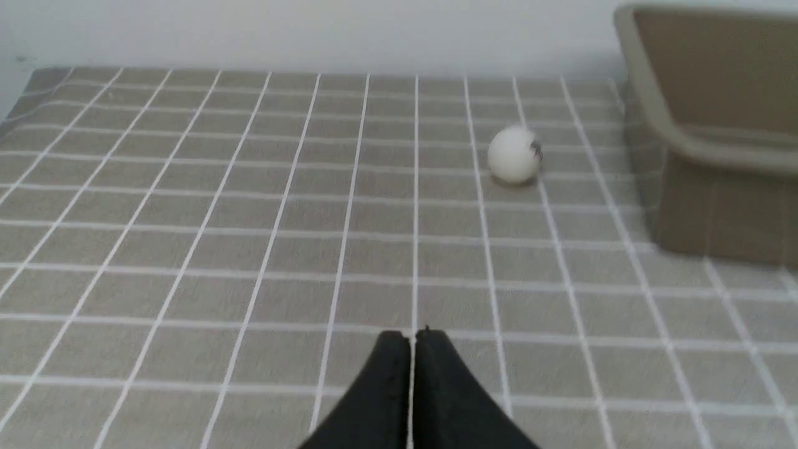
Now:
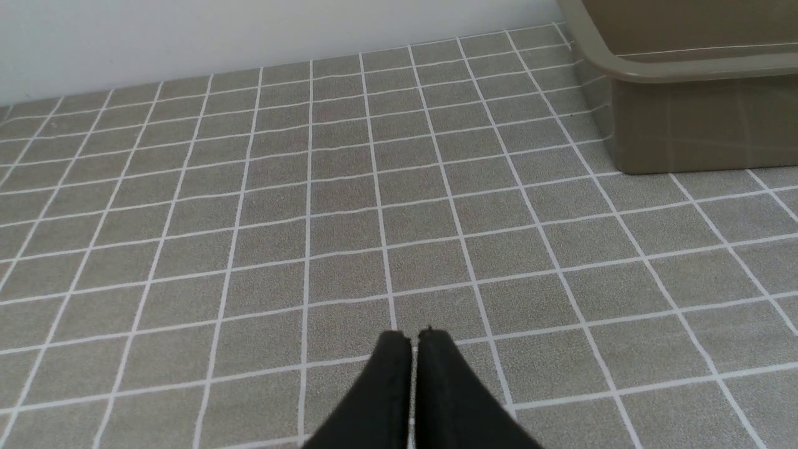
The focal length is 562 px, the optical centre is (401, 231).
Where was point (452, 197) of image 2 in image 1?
[488, 241]
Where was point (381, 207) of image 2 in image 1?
[418, 237]
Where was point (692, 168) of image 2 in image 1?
[727, 255]
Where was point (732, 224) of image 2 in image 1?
[758, 324]
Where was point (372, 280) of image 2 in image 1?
[399, 313]
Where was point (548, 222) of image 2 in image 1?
[580, 285]
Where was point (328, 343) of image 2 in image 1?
[347, 370]
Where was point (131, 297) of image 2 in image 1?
[161, 285]
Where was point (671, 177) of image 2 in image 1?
[705, 261]
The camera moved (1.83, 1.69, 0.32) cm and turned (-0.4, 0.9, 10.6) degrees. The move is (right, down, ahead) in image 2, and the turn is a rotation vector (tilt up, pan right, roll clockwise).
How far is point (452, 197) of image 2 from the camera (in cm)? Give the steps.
In image 1: (488, 241)
Lens distortion: small
Corrected for the turn = (488, 241) rotated by (0.4, -0.9, -10.6) degrees = (479, 222)
Parallax in x = 479 - 452 = 27 px
Pixels from centre = 479 - 401 = 78 px
Depth = (focal length · move right - pixels from centre · move ahead) / parallax = (562 · 1.83 - 78 · 0.32) / 27 = (1028.46 - 24.96) / 27 = 1003.5 / 27 = 37.2 cm
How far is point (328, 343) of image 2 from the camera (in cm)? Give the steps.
In image 1: (347, 370)
Lens distortion: small
Corrected for the turn = (347, 370) rotated by (0.4, -0.9, -10.6) degrees = (364, 374)
Parallax in x = 364 - 328 = 36 px
Pixels from centre = 364 - 401 = -37 px
Depth = (focal length · move right - pixels from centre · move ahead) / parallax = (562 · 1.83 - (-37) · 0.32) / 36 = (1028.46 - (-11.84)) / 36 = 1040.3 / 36 = 28.9 cm
